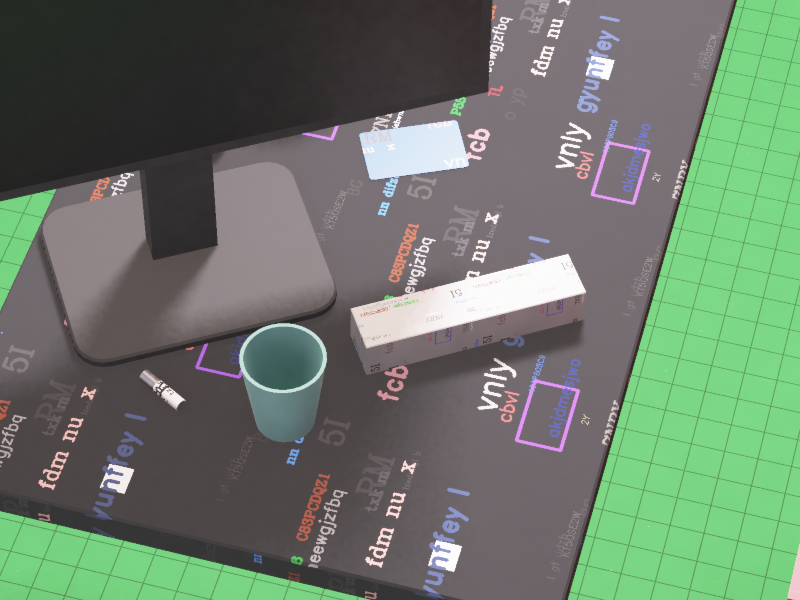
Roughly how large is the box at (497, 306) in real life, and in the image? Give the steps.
Real span ≈ 19.0 cm
Opposite edges: (354, 342), (582, 285)
Apparent span = √((582 − 354)² + (342 − 285)²) = 235 px
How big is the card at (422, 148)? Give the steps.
Real span ≈ 8.4 cm
Opposite edges: (365, 157), (462, 143)
Apparent span = √((462 − 365)² + (157 − 143)²) = 98 px
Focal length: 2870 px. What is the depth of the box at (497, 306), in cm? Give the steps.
Depth = focal length × real span ÷ apparent span = 2870 × 19.0 ÷ 235 = 232.0 cm
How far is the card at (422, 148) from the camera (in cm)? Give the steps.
Depth = focal length × real span ÷ apparent span = 2870 × 8.4 ÷ 98 = 246.0 cm
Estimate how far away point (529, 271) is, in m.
2.33
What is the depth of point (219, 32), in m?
2.17
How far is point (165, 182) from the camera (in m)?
2.29
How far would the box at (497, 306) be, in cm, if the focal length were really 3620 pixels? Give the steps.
Depth = focal length × real span ÷ apparent span = 3620 × 19.0 ÷ 235 = 292.7 cm
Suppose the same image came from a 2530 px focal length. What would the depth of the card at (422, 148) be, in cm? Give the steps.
Depth = focal length × real span ÷ apparent span = 2530 × 8.4 ÷ 98 = 216.9 cm
